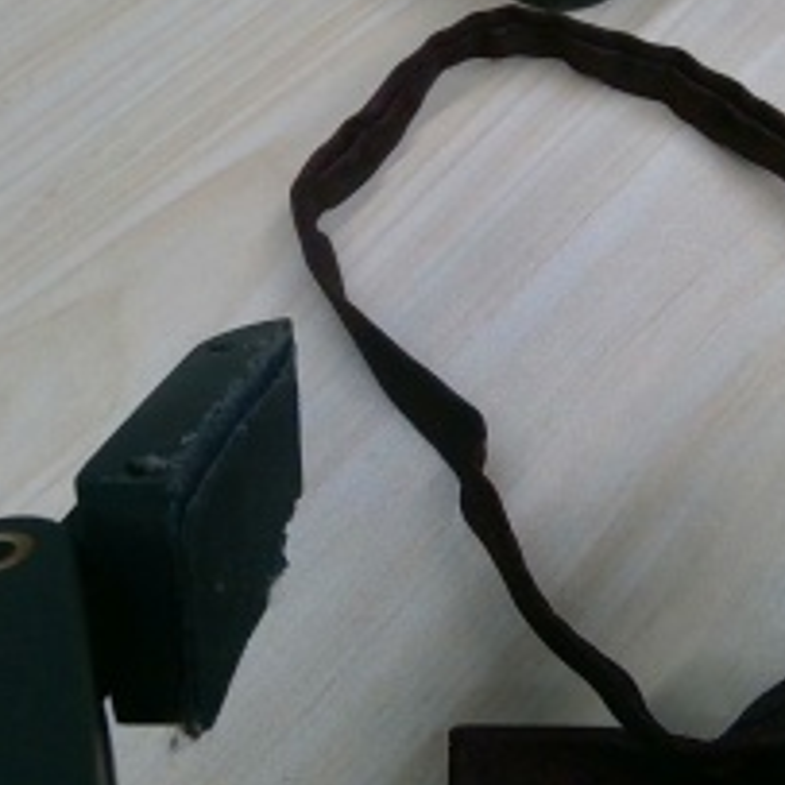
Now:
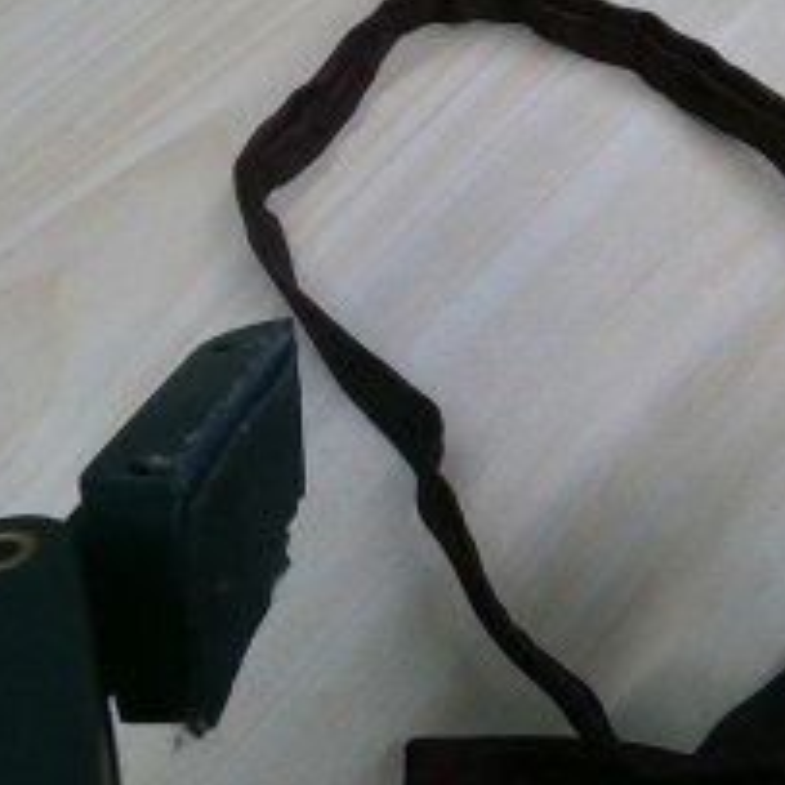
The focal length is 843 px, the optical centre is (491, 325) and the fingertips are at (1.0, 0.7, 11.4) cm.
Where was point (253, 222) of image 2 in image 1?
[306, 241]
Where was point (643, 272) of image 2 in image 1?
[673, 292]
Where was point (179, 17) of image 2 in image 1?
[237, 51]
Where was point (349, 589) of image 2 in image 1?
[395, 586]
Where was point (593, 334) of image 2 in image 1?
[626, 349]
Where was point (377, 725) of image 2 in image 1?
[422, 713]
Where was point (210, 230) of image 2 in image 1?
[266, 248]
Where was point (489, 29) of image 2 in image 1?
[527, 63]
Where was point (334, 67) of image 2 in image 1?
[383, 98]
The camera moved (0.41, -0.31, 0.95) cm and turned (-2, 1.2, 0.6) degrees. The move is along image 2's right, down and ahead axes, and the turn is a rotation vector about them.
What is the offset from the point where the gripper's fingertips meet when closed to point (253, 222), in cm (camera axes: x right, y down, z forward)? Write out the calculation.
In image 1: (306, 241)
Lens distortion: small
With the camera's turn undone = (306, 241) rotated by (2, -1.2, -0.6) degrees = (286, 213)
Disparity in x = 286 − 253 = 33 px
Pixels from centre = 286 − 491 = -205 px
Depth = (focal length × move right − pixels from centre × move ahead) / disparity = (843 × 0.41 − (-205) × 0.95) / 33 = (345.63 − (-194.75)) / 33 = 540.38 / 33 = 16.4 cm
Right of the camera = (x − centre x) × depth / focal length = (253 − 491) × 16.4 / 843 = -4.6 cm
Down from the camera = (y − centre y) × depth / focal length = (222 − 325) × 16.4 / 843 = -2.0 cm
From the fingertips = (right, down, depth) − fingertips = (-4.6, -2.0, 16.4) − (1.0, 0.7, 11.4) = (-5.6, -2.7, 5.0) cm
Between the fingers? no
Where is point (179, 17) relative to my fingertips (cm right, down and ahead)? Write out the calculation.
In image 1: (237, 51)
Lens distortion: small
With the camera's turn undone = (237, 51) rotated by (2, -1.2, -0.6) degrees = (211, 19)
Disparity in x = 211 − 179 = 32 px
Pixels from centre = 211 − 491 = -280 px
Depth = (focal length × move right − pixels from centre × move ahead) / disparity = (843 × 0.41 − (-280) × 0.95) / 32 = (345.63 − (-266)) / 32 = 611.63 / 32 = 19.1 cm
Right of the camera = (x − centre x) × depth / focal length = (179 − 491) × 19.1 / 843 = -7.1 cm
Down from the camera = (y − centre y) × depth / focal length = (17 − 325) × 19.1 / 843 = -7.0 cm
From the fingertips = (right, down, depth) − fingertips = (-7.1, -7.0, 19.1) − (1.0, 0.7, 11.4) = (-8.1, -7.7, 7.7) cm
Between the fingers? no
